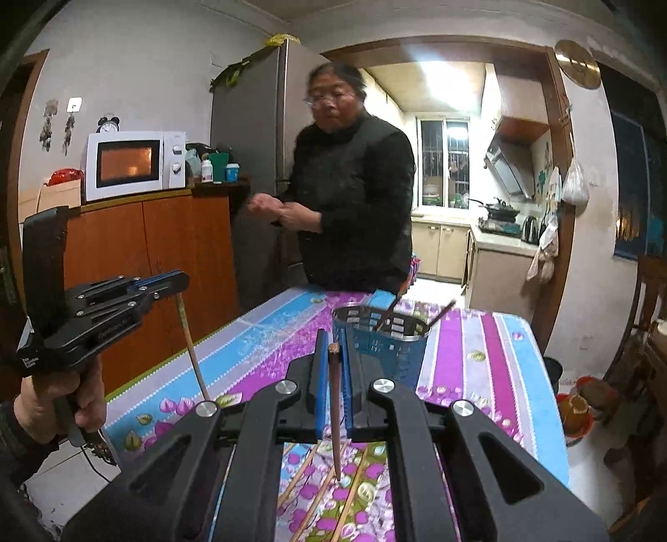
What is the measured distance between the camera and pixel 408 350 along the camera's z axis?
32.6cm

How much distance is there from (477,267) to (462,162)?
2312mm

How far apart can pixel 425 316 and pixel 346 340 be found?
23.55 inches

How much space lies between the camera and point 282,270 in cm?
107.0

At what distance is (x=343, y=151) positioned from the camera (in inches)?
25.01

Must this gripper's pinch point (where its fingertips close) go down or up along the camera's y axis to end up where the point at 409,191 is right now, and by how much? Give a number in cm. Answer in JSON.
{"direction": "up", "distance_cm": 26.3}

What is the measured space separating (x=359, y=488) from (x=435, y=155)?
3.79 meters

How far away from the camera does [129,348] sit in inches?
27.04

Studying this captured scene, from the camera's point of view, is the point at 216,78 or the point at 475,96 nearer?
the point at 216,78

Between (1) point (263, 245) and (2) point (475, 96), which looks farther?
(2) point (475, 96)

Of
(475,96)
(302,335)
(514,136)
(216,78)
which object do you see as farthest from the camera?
(475,96)

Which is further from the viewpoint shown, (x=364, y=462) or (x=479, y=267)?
(x=479, y=267)

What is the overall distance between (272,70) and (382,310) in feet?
3.66

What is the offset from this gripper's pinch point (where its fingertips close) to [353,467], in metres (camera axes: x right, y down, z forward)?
(0.023, 0.211, 0.134)

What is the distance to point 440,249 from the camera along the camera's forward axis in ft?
9.75

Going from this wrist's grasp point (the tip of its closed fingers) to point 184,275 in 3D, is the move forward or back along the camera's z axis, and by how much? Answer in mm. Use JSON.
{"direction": "forward", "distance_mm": 74}

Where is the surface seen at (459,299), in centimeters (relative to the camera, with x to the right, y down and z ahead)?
(135.7, 25.2, 255.0)

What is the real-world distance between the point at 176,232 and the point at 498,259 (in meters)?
1.78

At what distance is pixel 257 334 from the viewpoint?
1.922ft

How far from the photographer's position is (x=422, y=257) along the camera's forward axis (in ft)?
10.26

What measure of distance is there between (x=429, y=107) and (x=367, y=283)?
3184 mm

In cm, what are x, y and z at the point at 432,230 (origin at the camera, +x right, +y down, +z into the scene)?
(120.3, -55.8, 297.0)

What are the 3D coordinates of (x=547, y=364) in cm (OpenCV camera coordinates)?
(126.9, 52.8, 106.7)

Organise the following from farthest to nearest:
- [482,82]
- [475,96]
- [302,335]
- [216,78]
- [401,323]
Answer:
[475,96], [482,82], [216,78], [302,335], [401,323]

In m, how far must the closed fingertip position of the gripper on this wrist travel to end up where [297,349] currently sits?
0.43

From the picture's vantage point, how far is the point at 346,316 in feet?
1.35

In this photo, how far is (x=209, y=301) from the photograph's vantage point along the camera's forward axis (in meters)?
1.01
